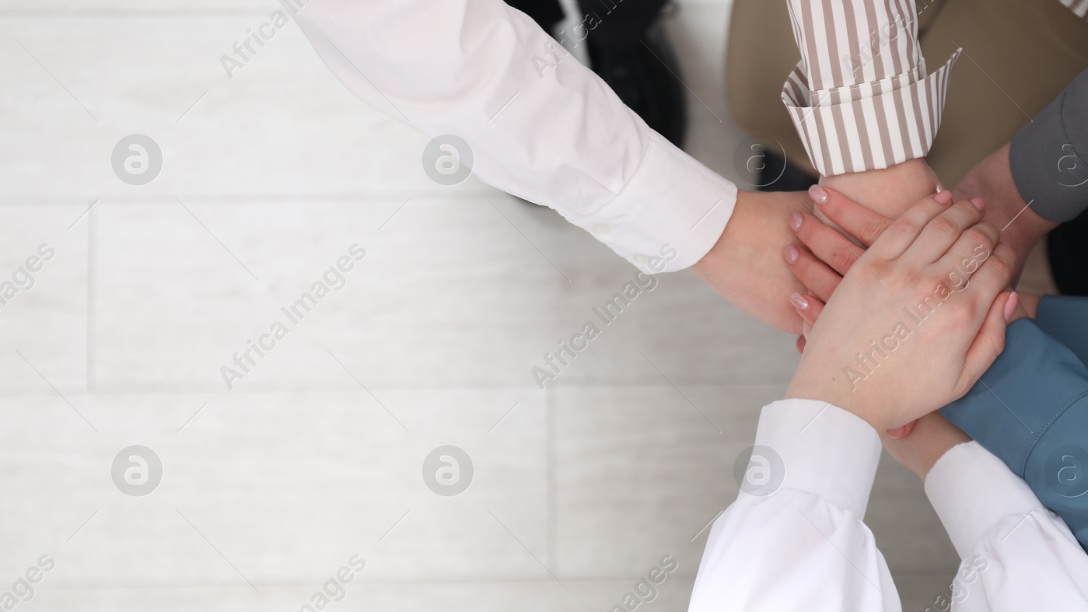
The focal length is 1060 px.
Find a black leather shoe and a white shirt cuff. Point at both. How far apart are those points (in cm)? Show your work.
Black leather shoe: at (645, 81), depth ≈ 110.5 cm
White shirt cuff: at (664, 211), depth ≈ 73.9 cm
Gap in the image plane ≈ 17.3 cm
Depth gap = 110.5 − 73.9 = 36.6 cm
Total distance = √(gap in the image plane² + depth gap²) = √(17.3² + 36.6²) = 40.5 cm
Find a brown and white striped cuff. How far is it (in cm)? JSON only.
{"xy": [869, 118], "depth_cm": 74.3}
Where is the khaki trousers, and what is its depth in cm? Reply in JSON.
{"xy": [950, 17], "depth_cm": 92.4}
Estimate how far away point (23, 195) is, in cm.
112.7
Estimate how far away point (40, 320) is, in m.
1.094
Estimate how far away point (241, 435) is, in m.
1.061
